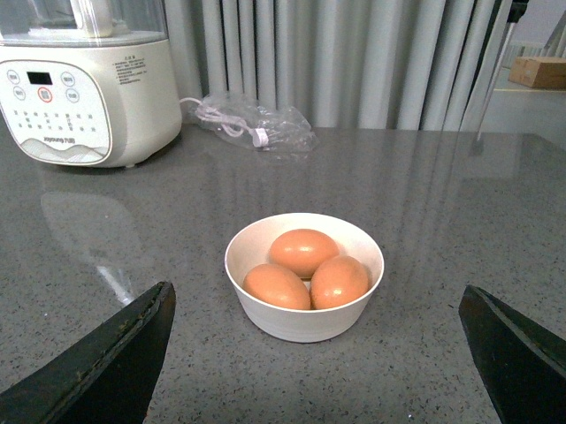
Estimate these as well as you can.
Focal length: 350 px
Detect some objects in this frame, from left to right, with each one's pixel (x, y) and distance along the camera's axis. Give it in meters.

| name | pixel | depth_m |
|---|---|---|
| white kitchen appliance | [83, 82] | 0.417 |
| white power cable | [234, 126] | 0.625 |
| clear plastic bag | [239, 119] | 0.623 |
| white bowl | [248, 248] | 0.294 |
| brown egg | [274, 284] | 0.245 |
| brown egg | [302, 251] | 0.283 |
| brown egg | [338, 281] | 0.246 |

